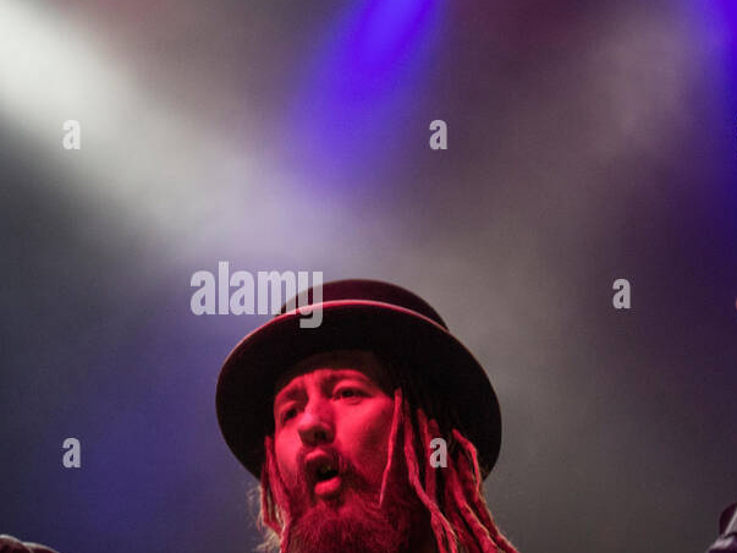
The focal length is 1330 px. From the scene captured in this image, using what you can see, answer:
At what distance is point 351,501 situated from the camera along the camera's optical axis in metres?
2.41

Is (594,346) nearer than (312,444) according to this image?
No

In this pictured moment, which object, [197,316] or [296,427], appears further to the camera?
[197,316]

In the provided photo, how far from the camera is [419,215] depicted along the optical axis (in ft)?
11.0

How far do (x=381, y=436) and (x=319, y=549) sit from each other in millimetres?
245

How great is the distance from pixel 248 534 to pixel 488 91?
127 cm

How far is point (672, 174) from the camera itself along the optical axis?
135 inches

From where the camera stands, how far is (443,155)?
3.40 m

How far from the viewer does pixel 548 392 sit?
10.8ft

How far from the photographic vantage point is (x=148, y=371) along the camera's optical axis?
3243mm

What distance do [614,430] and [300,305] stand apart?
42.6 inches

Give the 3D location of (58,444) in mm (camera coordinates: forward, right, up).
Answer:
(3207, -761, -411)

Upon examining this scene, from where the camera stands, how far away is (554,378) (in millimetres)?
3308

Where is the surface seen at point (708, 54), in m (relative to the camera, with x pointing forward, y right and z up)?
(3.53, 0.86, 0.56)

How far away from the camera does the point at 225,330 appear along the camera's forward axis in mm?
3273

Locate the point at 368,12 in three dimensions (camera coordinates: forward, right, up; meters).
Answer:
(3.52, 0.00, 0.68)

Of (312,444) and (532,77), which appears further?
(532,77)

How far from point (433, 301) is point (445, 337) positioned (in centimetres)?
82

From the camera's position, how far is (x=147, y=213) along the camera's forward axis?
3.36 m

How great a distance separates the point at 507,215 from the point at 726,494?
86 cm

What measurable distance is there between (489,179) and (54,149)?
1112mm
